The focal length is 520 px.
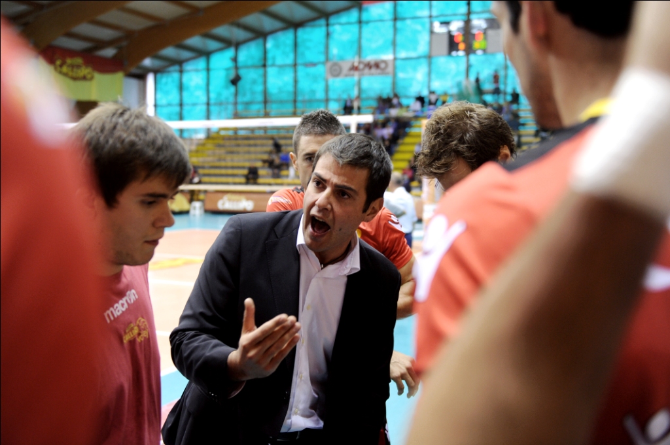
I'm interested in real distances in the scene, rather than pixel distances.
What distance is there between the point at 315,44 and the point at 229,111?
627 centimetres

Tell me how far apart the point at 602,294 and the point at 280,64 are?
3014 centimetres

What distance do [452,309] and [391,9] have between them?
28870 mm

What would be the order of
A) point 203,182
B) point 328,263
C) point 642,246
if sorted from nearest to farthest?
point 642,246, point 328,263, point 203,182

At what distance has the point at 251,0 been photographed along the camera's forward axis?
74.1 feet

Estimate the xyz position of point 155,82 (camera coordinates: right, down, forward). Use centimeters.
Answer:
(-1081, -847, 3103)

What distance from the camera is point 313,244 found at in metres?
2.37

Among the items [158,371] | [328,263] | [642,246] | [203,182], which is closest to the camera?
[642,246]

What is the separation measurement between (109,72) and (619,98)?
27.4 m

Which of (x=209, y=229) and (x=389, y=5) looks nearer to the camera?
(x=209, y=229)

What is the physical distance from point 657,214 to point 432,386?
24 cm

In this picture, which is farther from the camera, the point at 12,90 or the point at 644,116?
the point at 12,90

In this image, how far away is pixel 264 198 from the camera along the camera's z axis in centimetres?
1975

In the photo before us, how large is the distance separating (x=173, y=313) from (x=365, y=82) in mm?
22474

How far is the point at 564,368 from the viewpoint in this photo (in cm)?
41

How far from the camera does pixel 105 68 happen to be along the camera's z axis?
24359 millimetres

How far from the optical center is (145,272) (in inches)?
90.4

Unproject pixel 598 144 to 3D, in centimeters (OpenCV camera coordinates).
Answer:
(21, -6, 40)

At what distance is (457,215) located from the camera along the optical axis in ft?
2.53

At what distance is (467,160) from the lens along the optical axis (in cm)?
225

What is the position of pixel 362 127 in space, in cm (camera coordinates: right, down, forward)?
(125, -441, 2380)

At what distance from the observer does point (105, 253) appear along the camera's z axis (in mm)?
1771

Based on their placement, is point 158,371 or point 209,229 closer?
point 158,371
